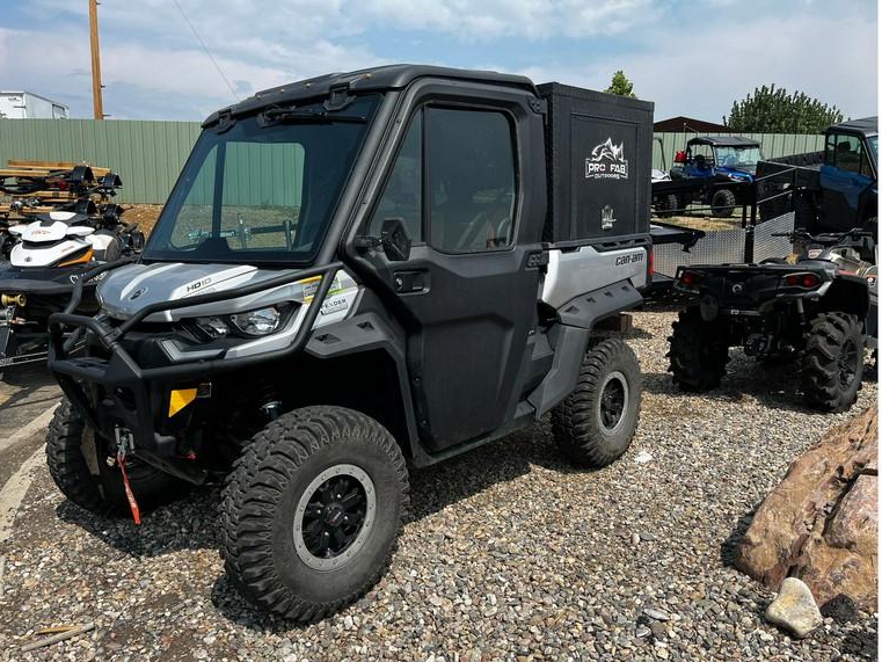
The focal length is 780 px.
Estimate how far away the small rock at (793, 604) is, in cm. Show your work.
Endpoints: (774, 597), (821, 623)
Real size: about 22.5 cm
Apparent size = sqrt((821 - 774)^2 + (623 - 597)^2) = 54 px
Depth = focal length * real size / apparent size = 780 * 22.5 / 54 = 325.0 cm
